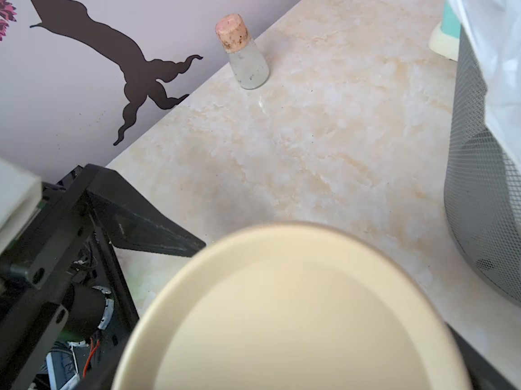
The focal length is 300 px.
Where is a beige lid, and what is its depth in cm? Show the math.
Position in the image: (292, 346)
Endpoints: (131, 337), (451, 337)
Size in the image = 451 - 131 = 320 px
Physical size ≈ 7.4 cm
Distance from the camera = focal length * physical size / size in the image = 300 * 7.4 / 320 = 6.9 cm
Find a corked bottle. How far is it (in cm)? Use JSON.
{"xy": [250, 66], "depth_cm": 53.7}
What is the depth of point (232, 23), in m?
0.49
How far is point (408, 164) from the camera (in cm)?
39.9
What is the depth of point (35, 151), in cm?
56.0
